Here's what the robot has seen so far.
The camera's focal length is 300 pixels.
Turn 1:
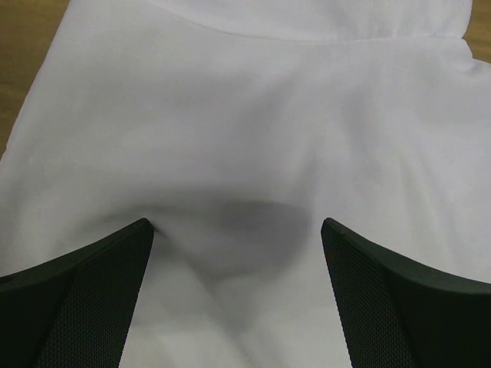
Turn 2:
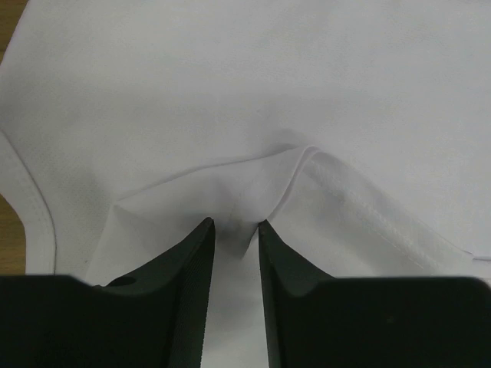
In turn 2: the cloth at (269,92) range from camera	15.2 centimetres
